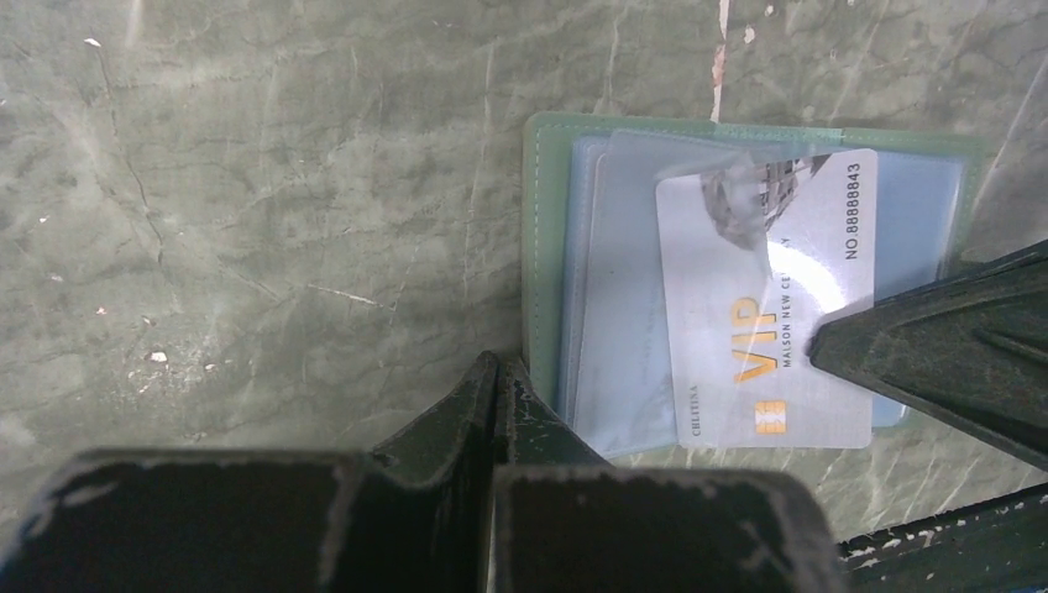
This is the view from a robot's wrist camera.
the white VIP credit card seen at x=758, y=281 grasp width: 55 millimeters.
